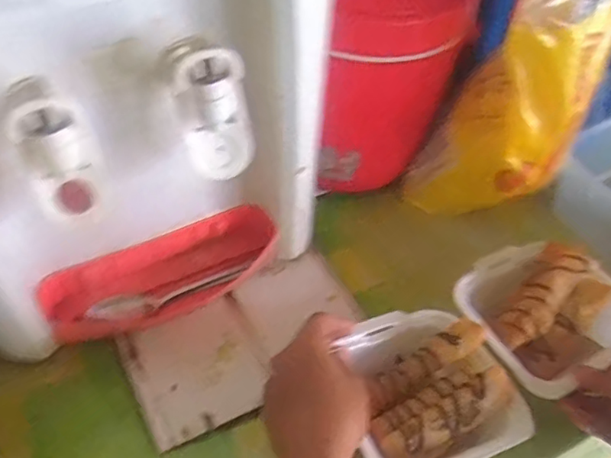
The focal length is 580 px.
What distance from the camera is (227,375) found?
48.9 centimetres

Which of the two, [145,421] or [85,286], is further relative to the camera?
[85,286]

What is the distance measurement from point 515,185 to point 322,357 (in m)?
0.269

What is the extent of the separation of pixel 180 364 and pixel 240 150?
198 mm

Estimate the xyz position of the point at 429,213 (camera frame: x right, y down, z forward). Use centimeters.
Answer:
(13.4, -1.6, 63.1)

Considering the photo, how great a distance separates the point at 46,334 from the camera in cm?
46.8

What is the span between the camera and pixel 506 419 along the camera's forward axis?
422mm

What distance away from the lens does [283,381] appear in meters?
0.400

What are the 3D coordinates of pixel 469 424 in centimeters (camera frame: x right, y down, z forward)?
(12.1, 14.5, 42.2)

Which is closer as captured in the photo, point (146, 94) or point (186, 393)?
point (146, 94)

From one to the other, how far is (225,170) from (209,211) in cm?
10.0

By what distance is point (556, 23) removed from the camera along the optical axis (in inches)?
16.39

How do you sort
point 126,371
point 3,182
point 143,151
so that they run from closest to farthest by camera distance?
1. point 3,182
2. point 143,151
3. point 126,371

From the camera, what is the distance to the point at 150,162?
45.8 centimetres

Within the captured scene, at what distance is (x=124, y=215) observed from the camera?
0.478 meters

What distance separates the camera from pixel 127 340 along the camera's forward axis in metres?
0.510

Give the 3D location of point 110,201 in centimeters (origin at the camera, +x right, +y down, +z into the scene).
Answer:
(-15.3, -2.1, 46.2)

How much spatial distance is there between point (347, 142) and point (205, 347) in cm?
24.0

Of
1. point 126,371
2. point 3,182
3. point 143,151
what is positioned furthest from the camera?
point 126,371

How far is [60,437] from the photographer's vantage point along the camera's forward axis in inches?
17.47

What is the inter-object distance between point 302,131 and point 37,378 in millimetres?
299

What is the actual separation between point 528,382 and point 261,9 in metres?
0.340

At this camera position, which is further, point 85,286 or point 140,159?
point 85,286
